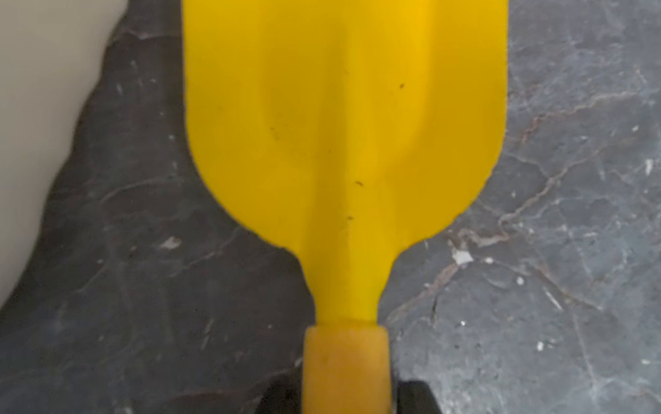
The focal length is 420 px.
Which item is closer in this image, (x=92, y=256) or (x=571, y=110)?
(x=92, y=256)

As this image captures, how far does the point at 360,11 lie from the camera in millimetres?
100

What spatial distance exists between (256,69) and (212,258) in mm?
42

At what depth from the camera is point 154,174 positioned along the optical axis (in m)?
0.096

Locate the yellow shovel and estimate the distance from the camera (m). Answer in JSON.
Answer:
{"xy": [344, 36], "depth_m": 0.099}

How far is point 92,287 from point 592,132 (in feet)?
0.436

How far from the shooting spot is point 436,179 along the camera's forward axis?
101mm

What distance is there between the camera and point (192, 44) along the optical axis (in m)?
0.094

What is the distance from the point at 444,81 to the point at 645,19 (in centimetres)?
7.3

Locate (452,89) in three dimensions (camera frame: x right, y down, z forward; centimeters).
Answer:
(3.0, -2.7, 10.0)

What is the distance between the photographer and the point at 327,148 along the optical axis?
9.6cm

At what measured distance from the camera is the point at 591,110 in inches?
4.56

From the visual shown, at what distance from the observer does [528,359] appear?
4.43 inches

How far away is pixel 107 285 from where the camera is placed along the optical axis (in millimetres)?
95

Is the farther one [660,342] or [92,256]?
[660,342]

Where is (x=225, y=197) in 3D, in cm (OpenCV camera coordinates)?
(-2.3, -0.2, 9.4)
